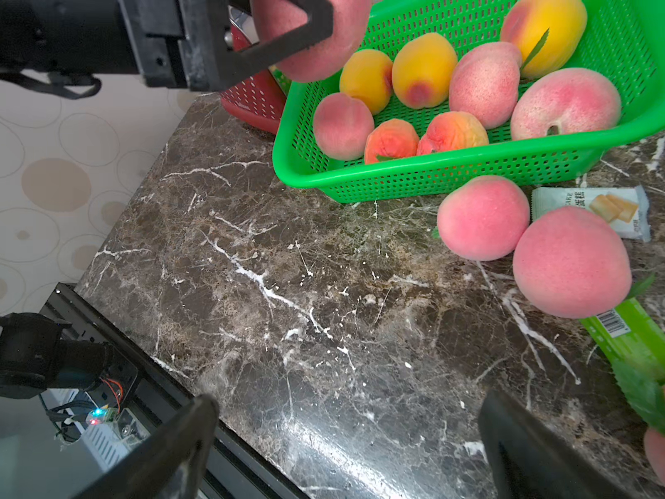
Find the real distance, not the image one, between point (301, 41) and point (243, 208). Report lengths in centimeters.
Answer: 36 cm.
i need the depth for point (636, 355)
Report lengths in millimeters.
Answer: 194 mm.
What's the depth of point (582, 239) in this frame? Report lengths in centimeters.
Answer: 19 cm.
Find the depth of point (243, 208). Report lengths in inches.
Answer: 19 in.
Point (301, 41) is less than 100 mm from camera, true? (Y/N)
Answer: N.
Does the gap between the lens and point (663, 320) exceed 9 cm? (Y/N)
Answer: Y.
